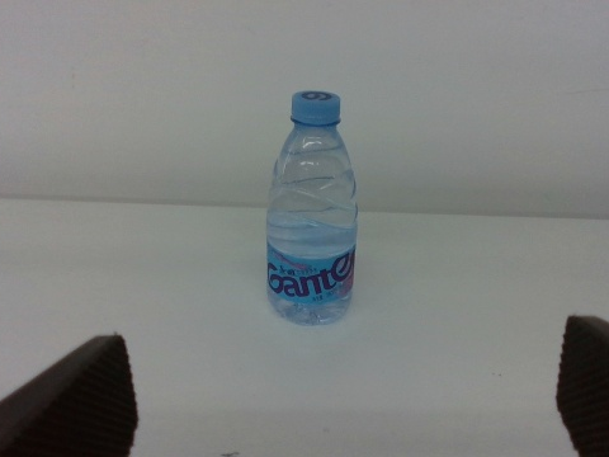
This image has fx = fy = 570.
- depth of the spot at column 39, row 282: 18.7 inches
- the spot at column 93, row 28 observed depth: 22.8 inches
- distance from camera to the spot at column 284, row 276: 16.0 inches
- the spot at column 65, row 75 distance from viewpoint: 23.8 inches
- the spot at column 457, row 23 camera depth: 22.4 inches
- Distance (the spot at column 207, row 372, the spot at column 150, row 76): 13.6 inches
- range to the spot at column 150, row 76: 23.8 inches
